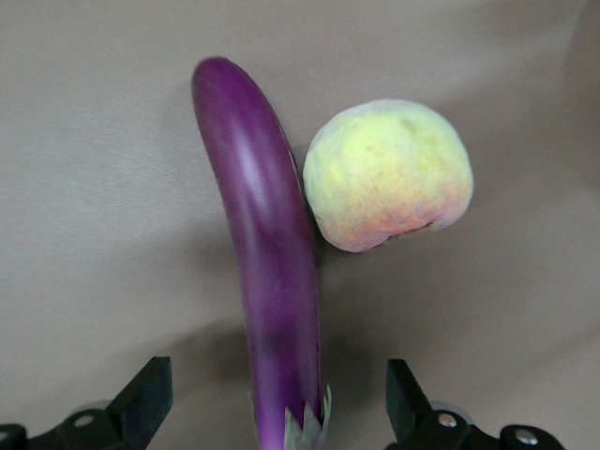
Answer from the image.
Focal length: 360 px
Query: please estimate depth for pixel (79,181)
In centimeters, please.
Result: 18.8
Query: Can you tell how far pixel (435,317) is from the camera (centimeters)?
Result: 23.9
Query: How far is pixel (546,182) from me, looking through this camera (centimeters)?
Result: 25.1
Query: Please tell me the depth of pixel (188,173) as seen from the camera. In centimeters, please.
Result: 19.9
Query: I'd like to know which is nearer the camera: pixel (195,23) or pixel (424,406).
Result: pixel (424,406)
